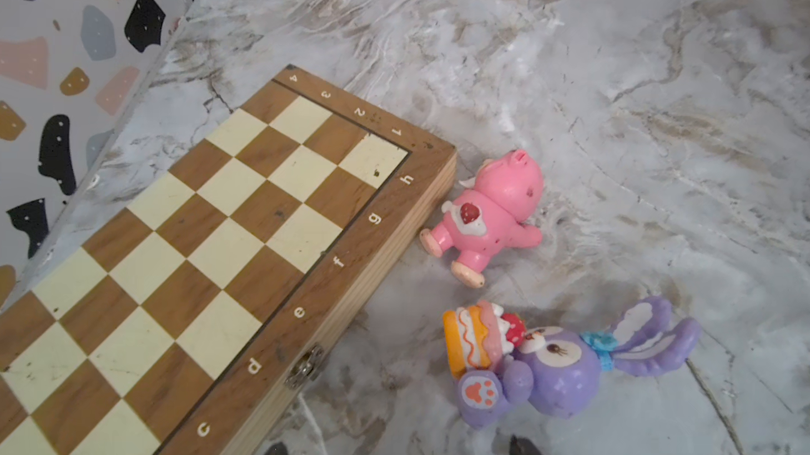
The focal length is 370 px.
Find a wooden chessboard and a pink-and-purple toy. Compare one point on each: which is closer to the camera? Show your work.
Wooden chessboard: at (64, 451), depth ≈ 13.5 cm
Pink-and-purple toy: at (482, 227), depth ≈ 16.9 cm
Comparison: 13.5 < 16.9
Answer: wooden chessboard
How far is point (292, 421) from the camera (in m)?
0.160
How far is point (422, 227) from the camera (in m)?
0.198
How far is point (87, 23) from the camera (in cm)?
30.4
